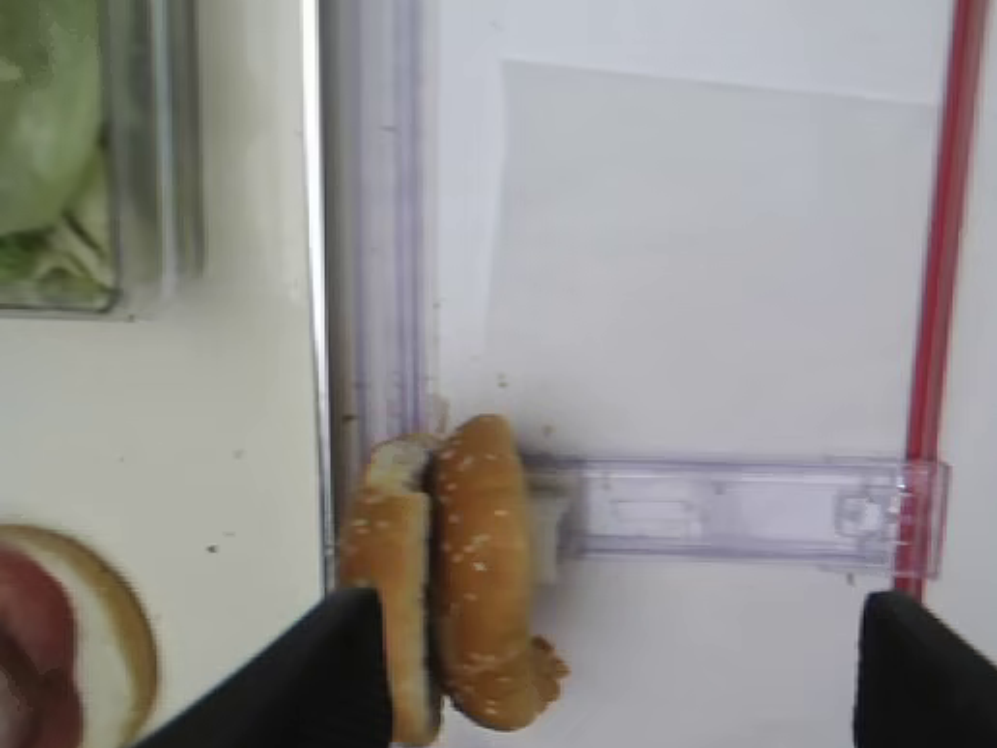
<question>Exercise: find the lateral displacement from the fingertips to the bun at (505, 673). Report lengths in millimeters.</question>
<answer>left by 29</answer>
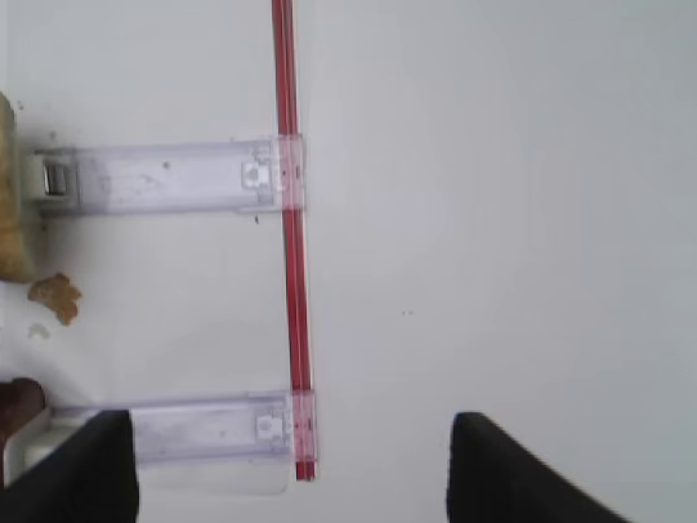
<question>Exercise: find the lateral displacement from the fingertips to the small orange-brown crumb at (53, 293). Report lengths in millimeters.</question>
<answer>left by 122</answer>
